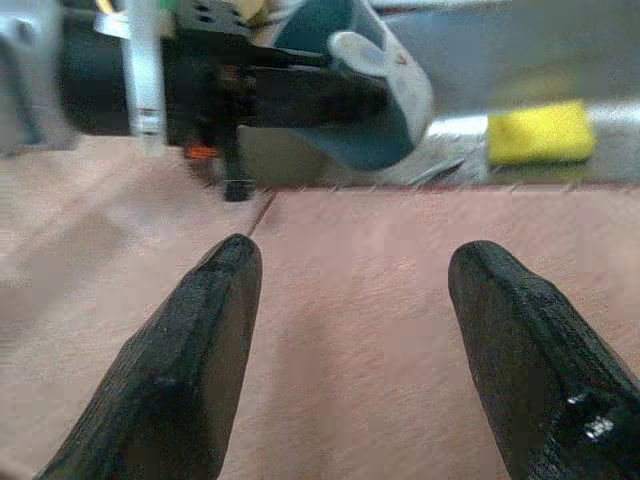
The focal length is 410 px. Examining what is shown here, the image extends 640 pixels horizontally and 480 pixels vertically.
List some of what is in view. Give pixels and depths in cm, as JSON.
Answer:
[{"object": "white handle", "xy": [376, 60], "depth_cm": 21.0}]

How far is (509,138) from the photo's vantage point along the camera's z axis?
0.42 m

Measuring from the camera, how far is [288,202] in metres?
0.20

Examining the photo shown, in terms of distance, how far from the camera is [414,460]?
0.10m

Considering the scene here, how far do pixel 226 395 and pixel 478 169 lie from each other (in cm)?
42.4

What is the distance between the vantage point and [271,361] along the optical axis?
0.14m

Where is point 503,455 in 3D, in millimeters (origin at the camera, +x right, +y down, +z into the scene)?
(34, 42, 75)

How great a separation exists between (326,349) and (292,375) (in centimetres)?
1.4

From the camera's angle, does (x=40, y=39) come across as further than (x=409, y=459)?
Yes

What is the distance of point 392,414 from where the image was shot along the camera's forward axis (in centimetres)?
11.2

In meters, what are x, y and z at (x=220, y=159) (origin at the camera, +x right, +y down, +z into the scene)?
(-0.041, -0.030, 0.167)

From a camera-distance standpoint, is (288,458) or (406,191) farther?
(406,191)

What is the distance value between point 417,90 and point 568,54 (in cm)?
26.7

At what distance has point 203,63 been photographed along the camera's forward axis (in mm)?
156

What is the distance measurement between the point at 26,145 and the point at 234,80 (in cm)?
8.3

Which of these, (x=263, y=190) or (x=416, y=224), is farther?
(x=263, y=190)

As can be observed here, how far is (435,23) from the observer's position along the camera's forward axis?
1.365 ft

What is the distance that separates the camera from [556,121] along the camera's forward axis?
412 mm
